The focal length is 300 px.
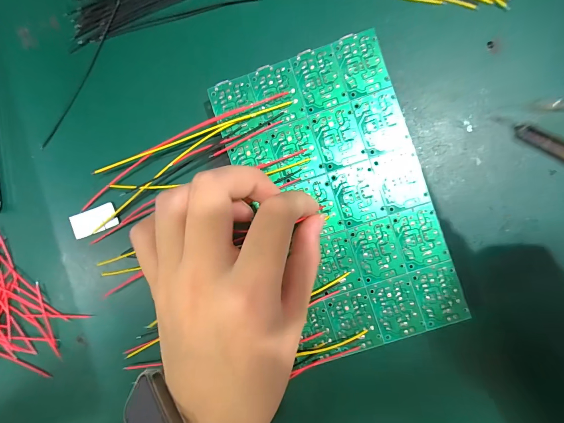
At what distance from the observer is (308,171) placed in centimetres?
17.4

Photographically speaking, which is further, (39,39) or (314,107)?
(39,39)

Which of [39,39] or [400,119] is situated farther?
[39,39]

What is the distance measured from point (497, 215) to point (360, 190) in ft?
0.287

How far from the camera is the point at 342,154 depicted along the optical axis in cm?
17.4

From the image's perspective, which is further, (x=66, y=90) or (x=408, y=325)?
(x=66, y=90)

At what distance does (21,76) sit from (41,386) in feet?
0.684

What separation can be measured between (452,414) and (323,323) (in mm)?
117

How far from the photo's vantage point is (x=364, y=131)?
172 millimetres

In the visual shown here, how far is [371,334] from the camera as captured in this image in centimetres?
17.4

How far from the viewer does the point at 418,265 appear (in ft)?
0.563

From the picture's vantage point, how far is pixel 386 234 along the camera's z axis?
0.173 meters

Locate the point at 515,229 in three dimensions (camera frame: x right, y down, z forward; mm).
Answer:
(143, 11, 182)

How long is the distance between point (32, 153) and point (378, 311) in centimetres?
24.2

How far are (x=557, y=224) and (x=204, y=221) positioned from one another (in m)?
0.203

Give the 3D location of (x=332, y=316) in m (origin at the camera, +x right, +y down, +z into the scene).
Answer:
(0.030, 0.061, 0.175)

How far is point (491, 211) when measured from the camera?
181 mm

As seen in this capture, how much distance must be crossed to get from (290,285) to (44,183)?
0.179 metres

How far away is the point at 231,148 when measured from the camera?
0.578 feet

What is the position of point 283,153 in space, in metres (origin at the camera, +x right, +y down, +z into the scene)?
(0.001, -0.035, 0.175)

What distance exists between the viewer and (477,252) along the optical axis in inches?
7.22
